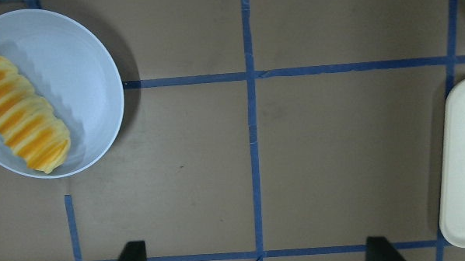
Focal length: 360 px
- I'm trying to aim at the bread — tell me the sideways and up/down shift. Give it in centimeters. Roughly is fine.
- Adjust 25 centimetres to the left and 3 centimetres up.
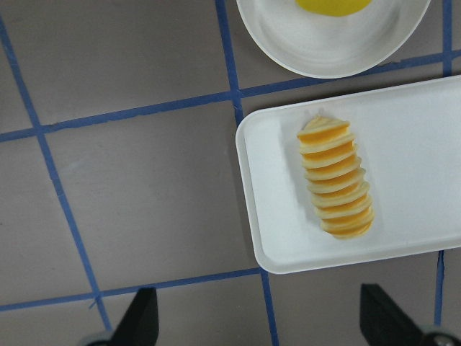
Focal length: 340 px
- I'm trying to aim at the plate at 405,126 — tell me the sideways and up/down shift. Give it in centimeters. Roughly is fine.
- Adjust 19 centimetres to the right and 9 centimetres up.
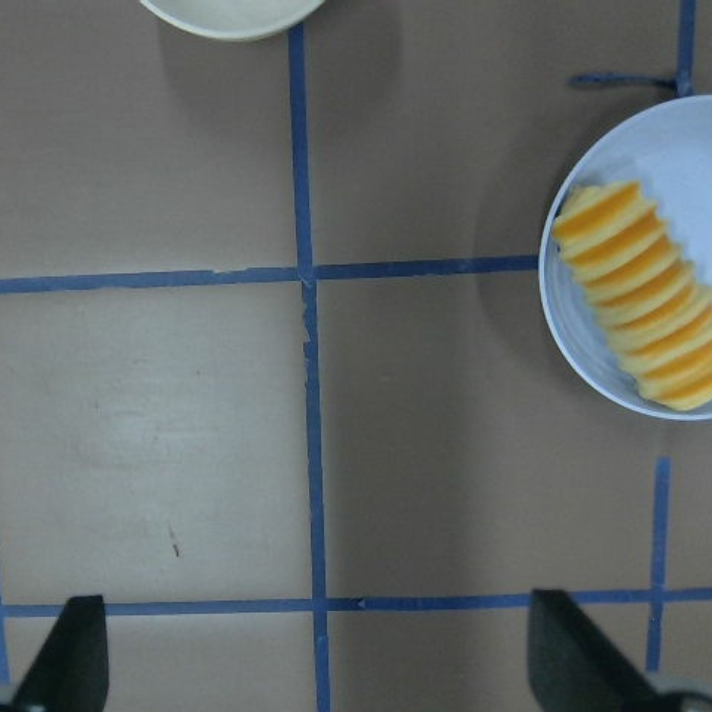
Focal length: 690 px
- I'm trying to aim at the plate at 674,147 — tell me the sideways and up/down shift. Give it in centimeters. Roughly is fine.
- Adjust 25 centimetres to the right and 16 centimetres up.
